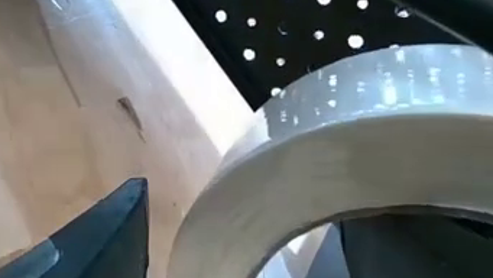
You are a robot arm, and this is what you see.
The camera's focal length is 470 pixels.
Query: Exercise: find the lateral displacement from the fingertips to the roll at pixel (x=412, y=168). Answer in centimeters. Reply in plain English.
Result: For the fingers to line up with the roll at pixel (x=412, y=168), the hand should shift 2.4 centimetres to the right.
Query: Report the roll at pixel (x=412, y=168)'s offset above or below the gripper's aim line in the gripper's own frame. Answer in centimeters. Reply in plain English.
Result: In the tool frame, the up-or-down offset from the tool line to the roll at pixel (x=412, y=168) is 2.1 centimetres up.
